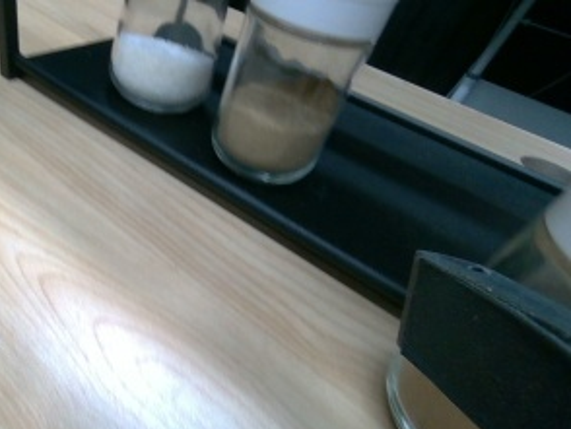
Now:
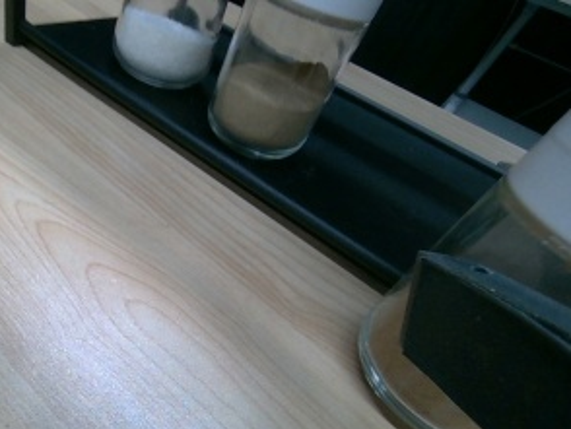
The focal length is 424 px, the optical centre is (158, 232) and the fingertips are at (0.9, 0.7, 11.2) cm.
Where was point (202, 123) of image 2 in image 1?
[207, 148]
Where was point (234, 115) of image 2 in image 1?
[238, 141]
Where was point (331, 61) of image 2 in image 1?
[338, 77]
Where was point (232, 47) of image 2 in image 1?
[233, 69]
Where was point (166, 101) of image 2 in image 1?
[167, 128]
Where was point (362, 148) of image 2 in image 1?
[376, 159]
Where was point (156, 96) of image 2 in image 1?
[156, 123]
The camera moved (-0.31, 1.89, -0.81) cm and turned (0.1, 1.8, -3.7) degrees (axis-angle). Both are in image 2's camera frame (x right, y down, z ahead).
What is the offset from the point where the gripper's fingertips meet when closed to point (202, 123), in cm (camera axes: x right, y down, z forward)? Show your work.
Same point in image 1: (207, 148)
Lens distortion: small
Without the rotation = (207, 148) rotated by (-0.1, -1.8, 3.7) degrees = (199, 152)
Parallax in y = 152 - 123 = 29 px
Pixels from centre = 152 - 232 = -80 px
Depth = (focal length * move down - pixels from centre * move ahead) / parallax = (424 * 1.89 - (-80) * (-0.81)) / 29 = (801.36 - 64.8) / 29 = 736.56 / 29 = 25.4 cm
Right of the camera = (x - centre x) * depth / focal length = (202 - 158) * 25.4 / 424 = 2.6 cm
Down from the camera = (y - centre y) * depth / focal length = (123 - 232) * 25.4 / 424 = -6.5 cm
Offset = (right, down, depth) - fingertips = (2.6, -6.5, 25.4) - (0.9, 0.7, 11.2) = (1.7, -7.2, 14.2) cm
If I closed now, would that point be between the fingertips? no
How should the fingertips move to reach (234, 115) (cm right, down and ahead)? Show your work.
Same point in image 1: (238, 141)
Lens distortion: small
Without the rotation = (238, 141) rotated by (-0.1, -1.8, 3.7) degrees = (230, 147)
Parallax in y = 147 - 115 = 32 px
Pixels from centre = 147 - 232 = -85 px
Depth = (focal length * move down - pixels from centre * move ahead) / parallax = (424 * 1.89 - (-85) * (-0.81)) / 32 = (801.36 - 68.85) / 32 = 732.51 / 32 = 22.9 cm
Right of the camera = (x - centre x) * depth / focal length = (234 - 158) * 22.9 / 424 = 4.1 cm
Down from the camera = (y - centre y) * depth / focal length = (115 - 232) * 22.9 / 424 = -6.3 cm
Offset = (right, down, depth) - fingertips = (4.1, -6.3, 22.9) - (0.9, 0.7, 11.2) = (3.2, -7.0, 11.7) cm
If I closed now, would that point be between the fingertips? no
